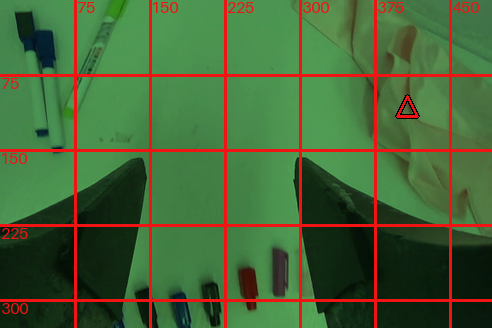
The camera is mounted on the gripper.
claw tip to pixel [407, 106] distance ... 30 centimetres
